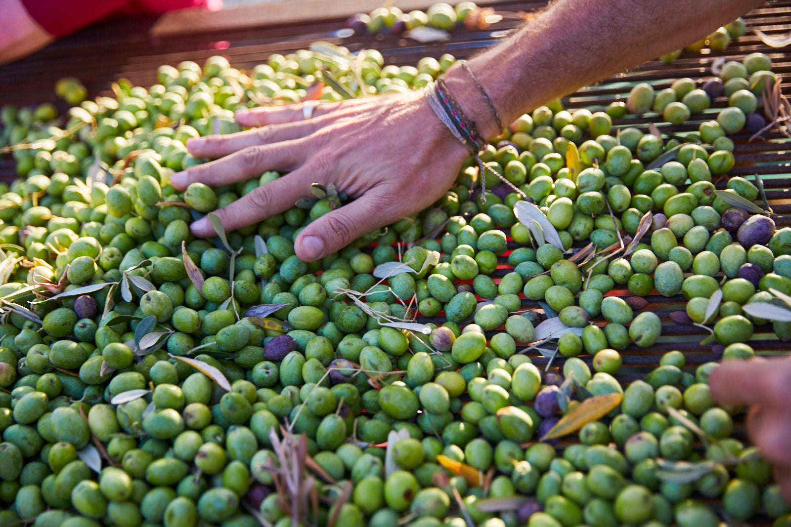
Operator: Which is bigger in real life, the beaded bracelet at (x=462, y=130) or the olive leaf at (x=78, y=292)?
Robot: the beaded bracelet
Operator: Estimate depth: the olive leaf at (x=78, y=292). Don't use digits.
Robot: thirty-four centimetres
